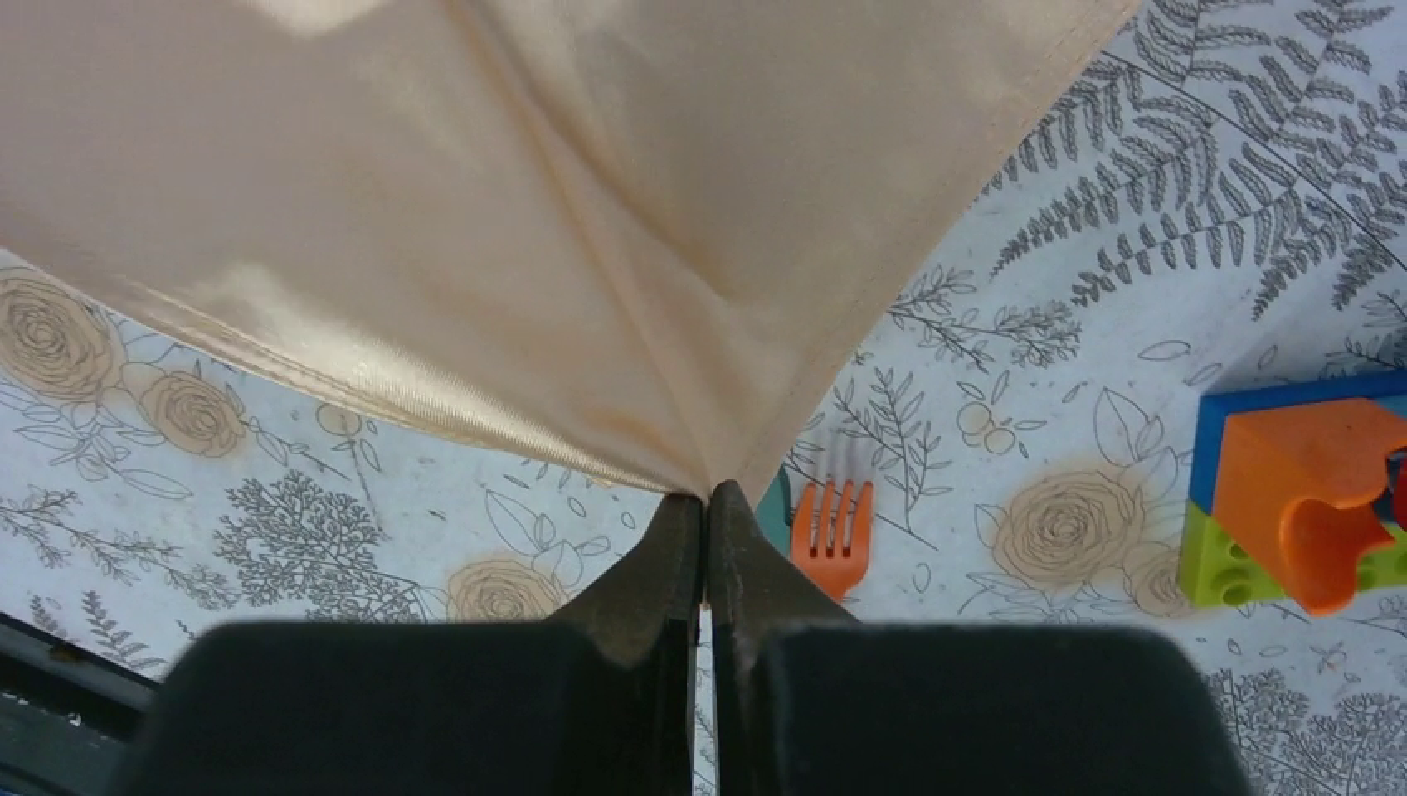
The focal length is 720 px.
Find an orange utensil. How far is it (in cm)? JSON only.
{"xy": [828, 534], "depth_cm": 20.9}
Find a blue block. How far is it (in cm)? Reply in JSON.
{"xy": [1253, 398], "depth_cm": 18.2}
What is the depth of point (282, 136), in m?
0.164
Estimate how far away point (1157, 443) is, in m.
0.193
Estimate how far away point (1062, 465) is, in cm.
19.8
